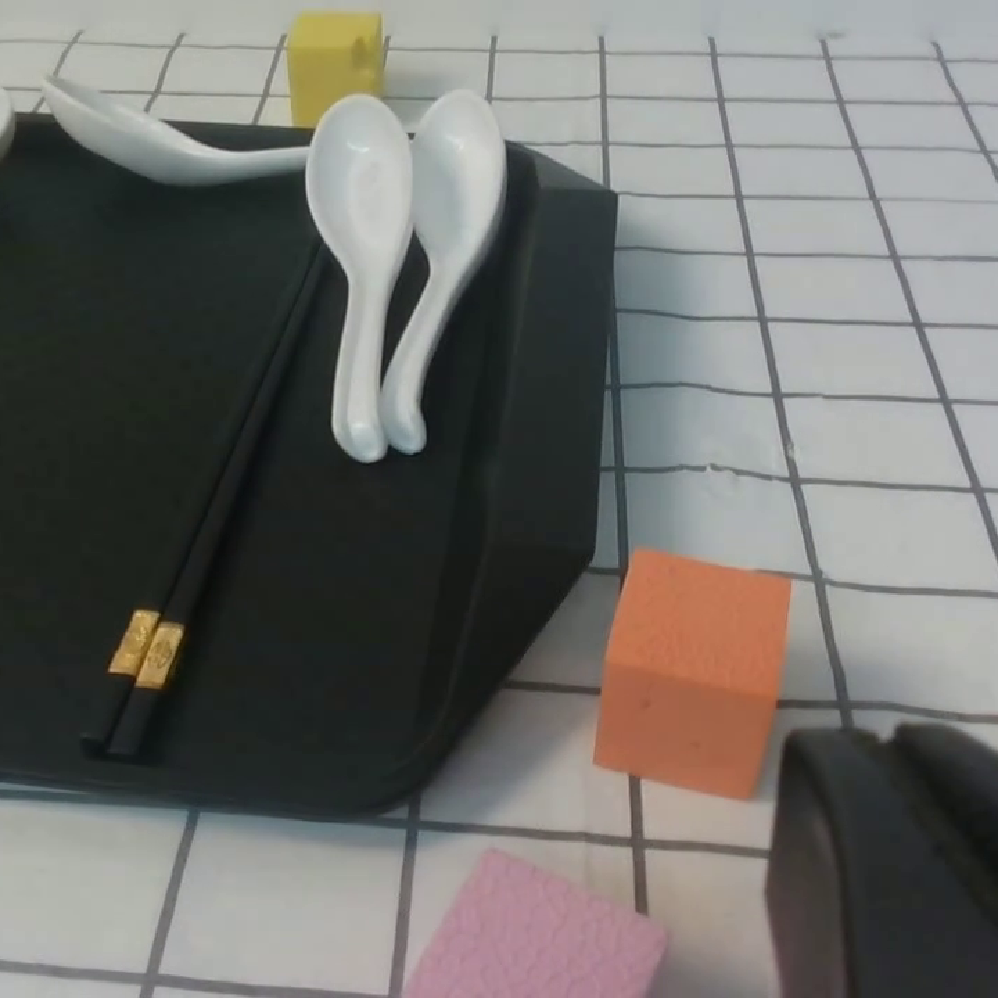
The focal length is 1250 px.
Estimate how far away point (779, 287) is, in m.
0.428
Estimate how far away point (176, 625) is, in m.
0.310
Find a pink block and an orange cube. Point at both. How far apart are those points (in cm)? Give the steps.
Pink block: pixel (534, 940), depth ≈ 22.6 cm
Orange cube: pixel (695, 649), depth ≈ 26.6 cm
Gap across the image ≈ 6.2 cm
Depth gap = 26.6 − 22.6 = 4.0 cm
Straight-line distance = √(gap across the image² + depth gap²) = √(6.2² + 4.0²) = 7.4 cm
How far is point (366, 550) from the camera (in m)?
0.331
